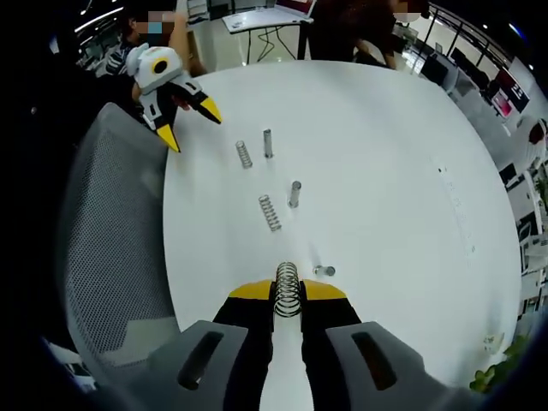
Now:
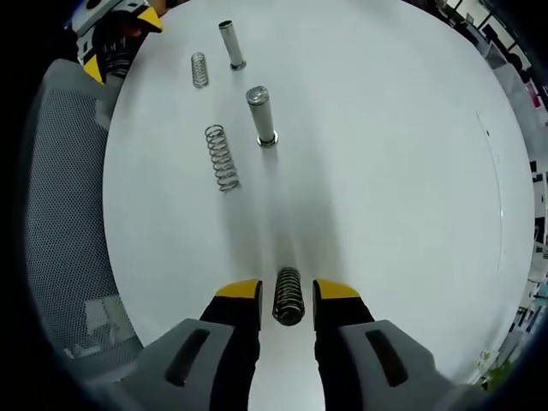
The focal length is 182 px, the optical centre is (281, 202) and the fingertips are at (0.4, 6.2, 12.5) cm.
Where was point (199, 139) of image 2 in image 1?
[250, 201]
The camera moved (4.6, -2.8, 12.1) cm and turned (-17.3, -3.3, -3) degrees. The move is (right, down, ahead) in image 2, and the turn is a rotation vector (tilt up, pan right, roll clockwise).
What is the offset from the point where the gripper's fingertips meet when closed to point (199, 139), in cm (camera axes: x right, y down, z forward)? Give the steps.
In image 1: (250, 201)
Lens distortion: too large to triangulate
Depth by eye ≈ 13.9 cm
Right of the camera ≈ -7.1 cm
Down from the camera ≈ -5.5 cm
Offset = (right, down, depth) - fingertips = (-7.1, -5.5, 13.9) - (0.4, 6.2, 12.5) = (-7.5, -11.7, 1.4) cm
Between the fingers? no
